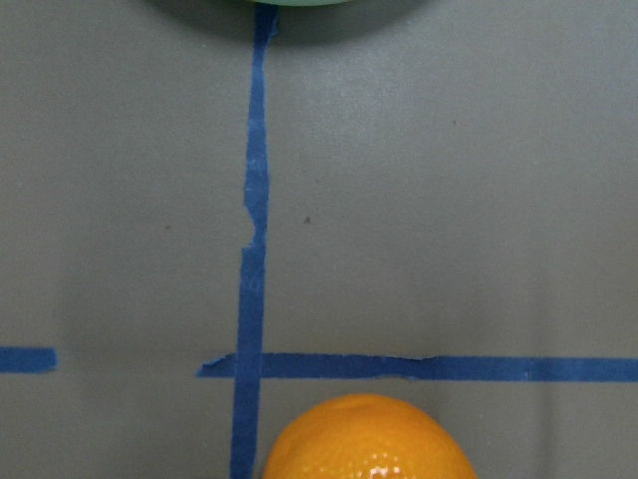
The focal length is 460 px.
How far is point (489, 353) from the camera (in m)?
0.187
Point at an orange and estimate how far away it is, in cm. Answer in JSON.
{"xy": [355, 436], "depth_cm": 13.9}
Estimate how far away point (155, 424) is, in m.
0.175
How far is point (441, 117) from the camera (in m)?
0.193
